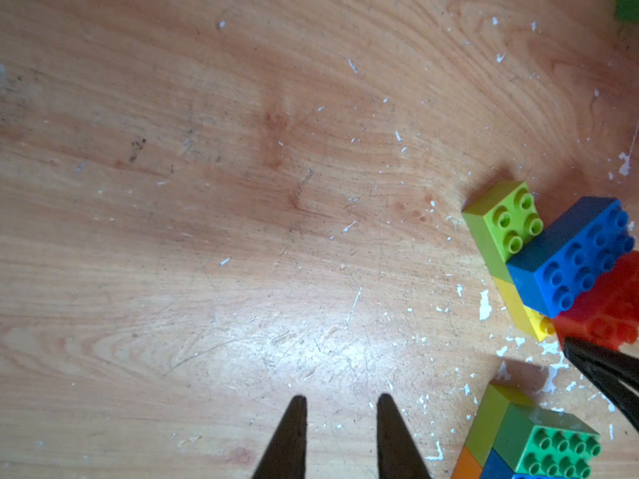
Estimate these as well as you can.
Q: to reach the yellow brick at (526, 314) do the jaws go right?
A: Yes
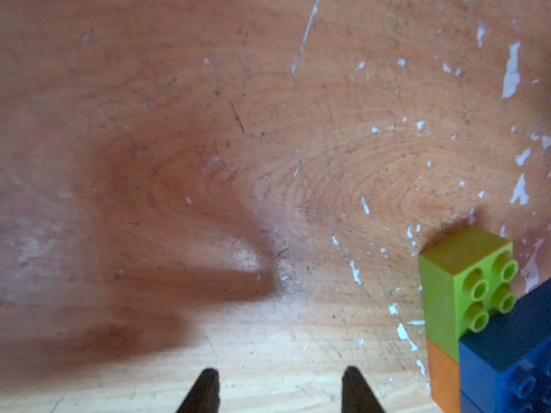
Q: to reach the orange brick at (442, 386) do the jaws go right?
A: Yes
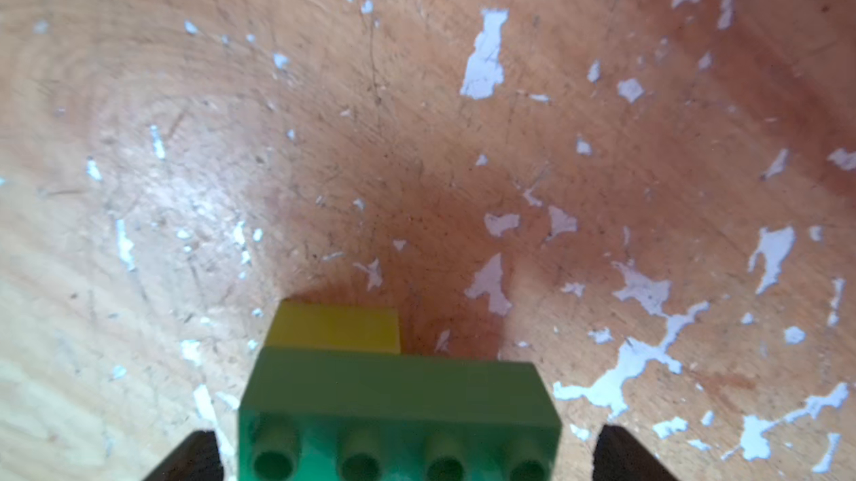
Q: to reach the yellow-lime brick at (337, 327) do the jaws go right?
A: No
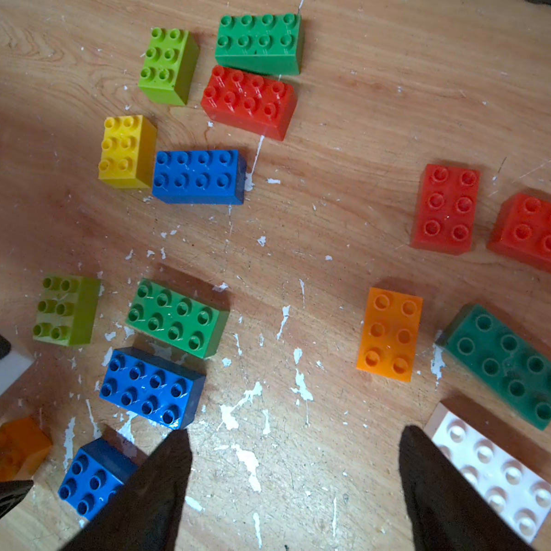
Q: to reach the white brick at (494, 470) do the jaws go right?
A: Yes
